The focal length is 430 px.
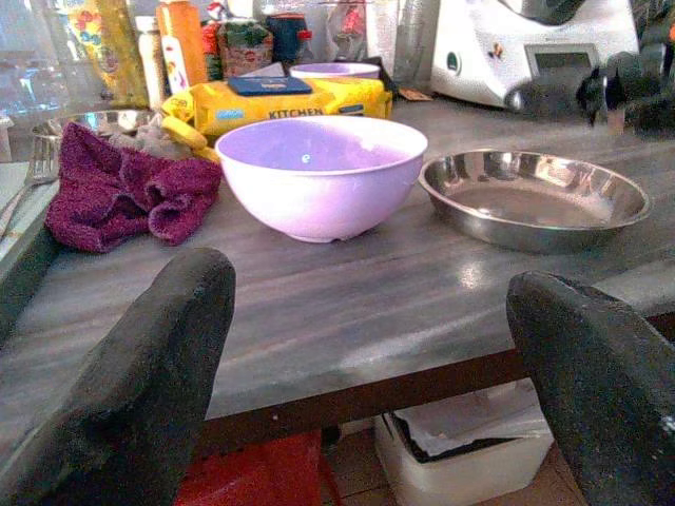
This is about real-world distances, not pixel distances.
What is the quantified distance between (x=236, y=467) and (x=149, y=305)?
16.58 inches

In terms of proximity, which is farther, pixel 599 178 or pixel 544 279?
pixel 599 178

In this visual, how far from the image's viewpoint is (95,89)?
633mm

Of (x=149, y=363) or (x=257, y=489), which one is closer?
(x=149, y=363)

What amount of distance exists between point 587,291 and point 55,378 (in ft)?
0.694

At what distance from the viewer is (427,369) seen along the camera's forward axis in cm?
21.3

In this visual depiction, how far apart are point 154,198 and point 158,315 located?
0.890 feet

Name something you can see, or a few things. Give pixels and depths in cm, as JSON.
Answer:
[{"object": "bowl", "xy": [322, 175], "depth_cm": 24.0}]

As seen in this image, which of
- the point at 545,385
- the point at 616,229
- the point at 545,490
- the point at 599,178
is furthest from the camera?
the point at 545,490

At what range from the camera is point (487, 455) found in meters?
0.722

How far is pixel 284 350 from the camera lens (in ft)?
0.671

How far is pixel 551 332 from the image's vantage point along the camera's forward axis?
0.279 feet

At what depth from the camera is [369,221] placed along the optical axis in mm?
279

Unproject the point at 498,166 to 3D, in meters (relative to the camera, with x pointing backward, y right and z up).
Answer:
(-0.366, 0.133, 0.073)

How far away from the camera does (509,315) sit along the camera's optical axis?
0.338 ft

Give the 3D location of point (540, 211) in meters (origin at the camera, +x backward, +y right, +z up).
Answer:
(-0.322, 0.149, 0.030)

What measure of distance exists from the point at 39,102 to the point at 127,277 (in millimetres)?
524

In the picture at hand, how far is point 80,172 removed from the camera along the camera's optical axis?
31.6 cm
